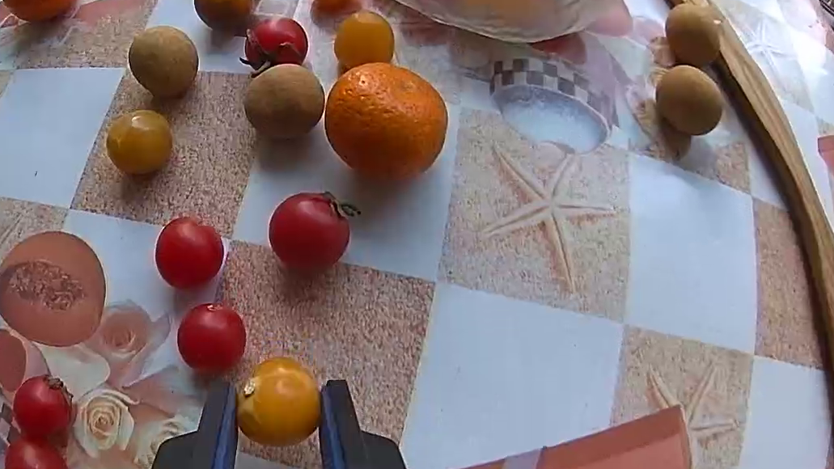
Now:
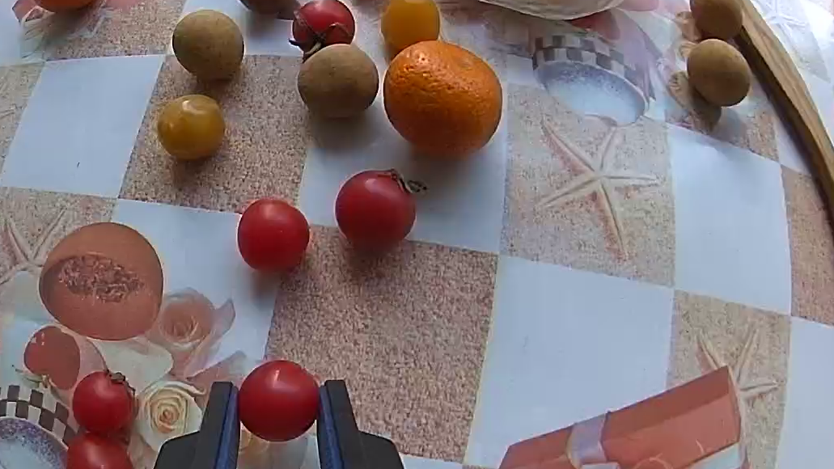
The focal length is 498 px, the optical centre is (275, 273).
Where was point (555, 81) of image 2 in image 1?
[512, 105]
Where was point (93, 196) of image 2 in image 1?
[47, 205]
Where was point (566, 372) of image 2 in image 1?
[500, 404]
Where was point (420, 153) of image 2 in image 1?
[360, 176]
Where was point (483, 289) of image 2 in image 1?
[417, 316]
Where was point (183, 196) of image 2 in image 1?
[129, 210]
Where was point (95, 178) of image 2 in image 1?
[49, 187]
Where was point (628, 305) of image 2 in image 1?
[571, 338]
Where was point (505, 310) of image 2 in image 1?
[438, 339]
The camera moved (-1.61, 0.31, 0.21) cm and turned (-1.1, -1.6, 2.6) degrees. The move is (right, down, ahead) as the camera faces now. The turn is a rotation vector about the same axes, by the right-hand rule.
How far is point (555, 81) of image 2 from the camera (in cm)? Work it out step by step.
Match in image 1: (512, 105)
Lens distortion: too large to triangulate
Estimated depth ≈ 15.0 cm
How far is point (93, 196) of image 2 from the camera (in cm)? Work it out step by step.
Match in image 1: (47, 205)
Lens distortion: too large to triangulate
Estimated depth ≈ 17.9 cm
